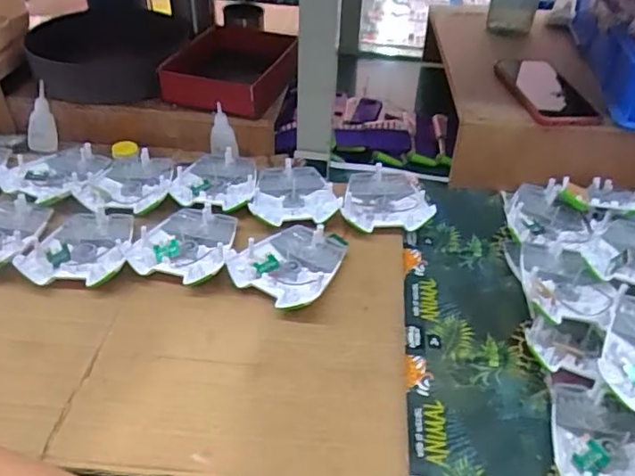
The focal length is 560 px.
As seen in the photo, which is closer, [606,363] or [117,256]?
[606,363]

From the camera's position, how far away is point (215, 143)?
2.271ft

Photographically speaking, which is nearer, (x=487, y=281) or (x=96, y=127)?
(x=487, y=281)

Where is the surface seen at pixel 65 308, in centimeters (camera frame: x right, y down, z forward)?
(-23.0, 6.5, 51.9)

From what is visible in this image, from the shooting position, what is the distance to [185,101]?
680mm

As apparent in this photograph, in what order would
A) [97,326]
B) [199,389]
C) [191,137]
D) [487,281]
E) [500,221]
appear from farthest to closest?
[191,137]
[500,221]
[487,281]
[97,326]
[199,389]

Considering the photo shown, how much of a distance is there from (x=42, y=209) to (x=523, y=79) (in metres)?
0.69

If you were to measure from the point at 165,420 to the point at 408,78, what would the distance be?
0.78 meters

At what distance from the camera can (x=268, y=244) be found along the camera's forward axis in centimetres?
56.8

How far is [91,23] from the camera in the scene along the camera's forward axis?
799 mm

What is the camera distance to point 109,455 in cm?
41.3

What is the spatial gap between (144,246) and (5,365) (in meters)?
0.15

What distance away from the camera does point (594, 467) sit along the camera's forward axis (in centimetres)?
41.3

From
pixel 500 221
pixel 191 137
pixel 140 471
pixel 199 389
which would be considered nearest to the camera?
pixel 140 471

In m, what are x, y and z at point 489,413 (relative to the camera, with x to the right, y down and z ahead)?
(0.142, 0.144, 0.459)

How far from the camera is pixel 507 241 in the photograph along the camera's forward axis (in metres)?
0.61

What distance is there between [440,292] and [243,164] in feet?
0.92

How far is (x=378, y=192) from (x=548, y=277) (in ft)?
0.70

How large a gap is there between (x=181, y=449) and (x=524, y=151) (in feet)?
1.61

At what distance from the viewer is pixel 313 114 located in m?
0.74

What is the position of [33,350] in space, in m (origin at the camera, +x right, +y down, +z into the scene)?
(-0.244, 0.097, 0.488)

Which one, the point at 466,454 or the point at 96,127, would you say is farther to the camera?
the point at 96,127

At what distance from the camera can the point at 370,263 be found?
57.8cm
